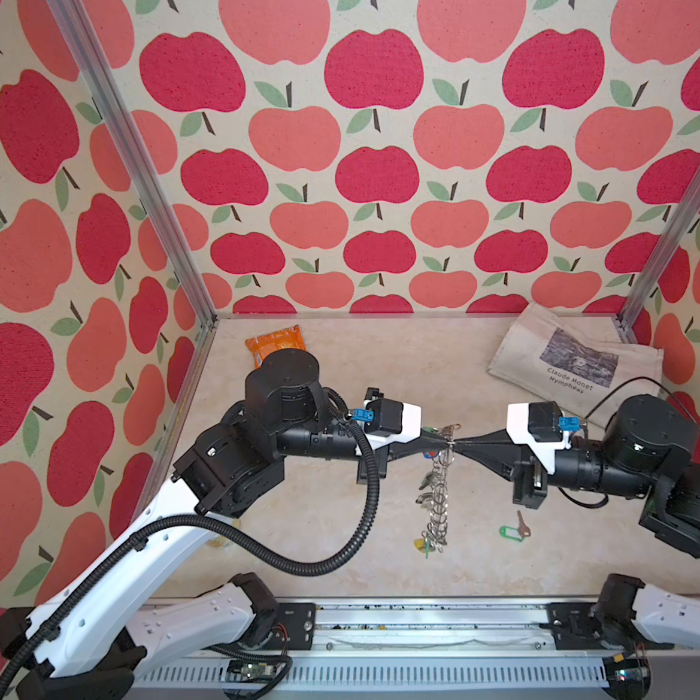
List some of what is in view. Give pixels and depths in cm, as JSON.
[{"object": "green tag with silver key", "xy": [518, 533], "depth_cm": 85.0}]
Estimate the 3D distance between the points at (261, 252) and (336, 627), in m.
0.863
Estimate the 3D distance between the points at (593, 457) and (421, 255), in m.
0.779
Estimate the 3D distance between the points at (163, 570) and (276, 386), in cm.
20.8
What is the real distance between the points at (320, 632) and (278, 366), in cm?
57.7
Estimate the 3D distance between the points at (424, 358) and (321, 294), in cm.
34.6
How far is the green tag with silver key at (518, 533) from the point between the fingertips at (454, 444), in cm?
44.7
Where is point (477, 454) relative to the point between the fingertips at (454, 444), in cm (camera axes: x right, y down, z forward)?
2.6, 1.2, -0.1
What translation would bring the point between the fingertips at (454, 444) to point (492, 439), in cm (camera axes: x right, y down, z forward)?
3.8, -1.0, -2.6
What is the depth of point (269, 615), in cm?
65.9
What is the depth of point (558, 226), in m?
1.072
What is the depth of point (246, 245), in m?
1.108
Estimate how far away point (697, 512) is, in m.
0.416
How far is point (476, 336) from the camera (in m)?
1.202
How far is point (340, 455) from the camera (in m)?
0.484
